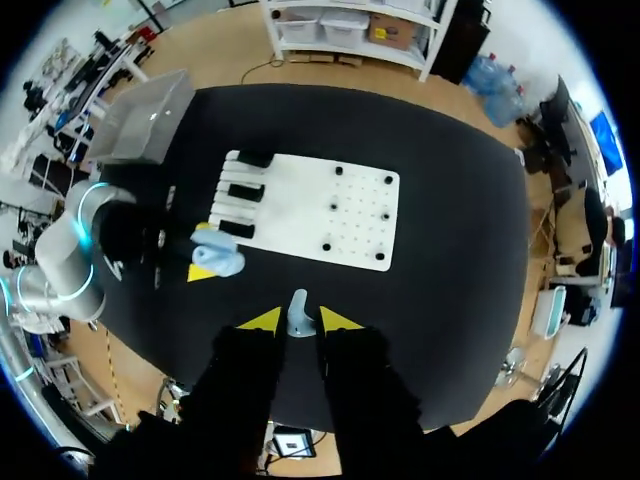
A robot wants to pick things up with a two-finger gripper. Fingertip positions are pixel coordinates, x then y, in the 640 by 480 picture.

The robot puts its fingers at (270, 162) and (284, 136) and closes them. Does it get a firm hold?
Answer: No

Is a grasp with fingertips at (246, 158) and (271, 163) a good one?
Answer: No

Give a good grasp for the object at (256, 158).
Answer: [[253, 173], [264, 149]]

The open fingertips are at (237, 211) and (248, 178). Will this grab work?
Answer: Yes

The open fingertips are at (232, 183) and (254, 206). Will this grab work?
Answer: No

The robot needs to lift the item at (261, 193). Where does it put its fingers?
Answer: [[247, 207], [253, 182]]

